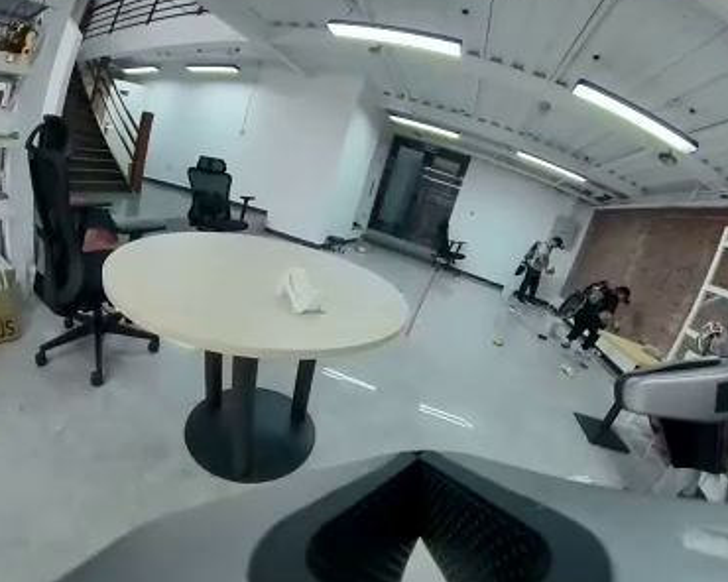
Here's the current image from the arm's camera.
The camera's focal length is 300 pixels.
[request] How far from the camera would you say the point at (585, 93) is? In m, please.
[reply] 1.78 meters
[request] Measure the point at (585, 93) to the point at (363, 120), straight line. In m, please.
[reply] 3.64 meters
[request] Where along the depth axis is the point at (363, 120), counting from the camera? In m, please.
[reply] 4.71 meters
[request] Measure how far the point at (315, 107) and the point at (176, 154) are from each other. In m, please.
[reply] 3.14 meters
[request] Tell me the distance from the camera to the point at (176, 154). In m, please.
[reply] 5.39 meters
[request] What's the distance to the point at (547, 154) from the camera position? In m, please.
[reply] 4.22 meters
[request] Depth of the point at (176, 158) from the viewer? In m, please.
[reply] 5.41 meters
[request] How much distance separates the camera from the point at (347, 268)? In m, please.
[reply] 1.30 meters
